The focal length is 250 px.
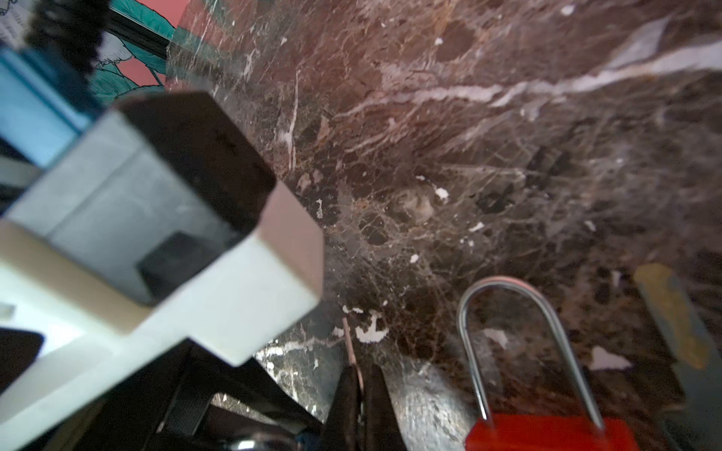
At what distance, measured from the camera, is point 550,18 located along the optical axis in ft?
0.282

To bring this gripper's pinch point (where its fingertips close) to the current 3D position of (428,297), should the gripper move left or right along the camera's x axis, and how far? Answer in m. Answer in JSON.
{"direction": "right", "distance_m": 0.031}

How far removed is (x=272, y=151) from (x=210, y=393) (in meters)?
0.163

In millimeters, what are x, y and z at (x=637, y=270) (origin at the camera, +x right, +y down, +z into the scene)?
(75, 9, 68)

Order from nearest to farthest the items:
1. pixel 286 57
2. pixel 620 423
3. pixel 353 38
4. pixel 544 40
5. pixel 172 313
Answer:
pixel 172 313 → pixel 620 423 → pixel 544 40 → pixel 353 38 → pixel 286 57

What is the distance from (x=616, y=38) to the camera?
0.245ft

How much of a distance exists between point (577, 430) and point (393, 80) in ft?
0.469

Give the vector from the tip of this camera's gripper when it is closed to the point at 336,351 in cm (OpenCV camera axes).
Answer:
(-1.1, 1.0, 4.6)

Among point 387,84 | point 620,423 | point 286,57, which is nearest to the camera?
point 620,423

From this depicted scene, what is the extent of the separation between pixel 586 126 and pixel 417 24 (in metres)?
0.087

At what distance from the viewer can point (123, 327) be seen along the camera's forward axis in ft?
0.142

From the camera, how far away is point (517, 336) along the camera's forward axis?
0.085 metres

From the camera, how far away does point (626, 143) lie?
7.2cm

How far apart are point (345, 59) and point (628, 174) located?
5.71 inches

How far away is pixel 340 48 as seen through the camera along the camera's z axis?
0.520 ft

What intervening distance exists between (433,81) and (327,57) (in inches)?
3.48

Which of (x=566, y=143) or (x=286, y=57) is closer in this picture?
(x=566, y=143)

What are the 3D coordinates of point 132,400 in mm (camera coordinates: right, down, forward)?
(-68, 47, 76)

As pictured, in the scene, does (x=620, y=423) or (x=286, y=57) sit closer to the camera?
(x=620, y=423)

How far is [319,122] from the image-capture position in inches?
6.56

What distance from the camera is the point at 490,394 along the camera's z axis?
0.089 m

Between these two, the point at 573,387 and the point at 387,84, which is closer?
the point at 573,387

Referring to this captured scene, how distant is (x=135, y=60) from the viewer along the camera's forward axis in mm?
539

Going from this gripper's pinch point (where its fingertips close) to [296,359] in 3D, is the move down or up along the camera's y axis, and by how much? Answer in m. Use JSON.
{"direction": "down", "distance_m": 0.025}

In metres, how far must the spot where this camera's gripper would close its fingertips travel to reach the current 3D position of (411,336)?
0.031

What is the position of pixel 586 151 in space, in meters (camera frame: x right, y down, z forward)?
(0.070, -0.024, 0.077)

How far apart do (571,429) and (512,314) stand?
3.0cm
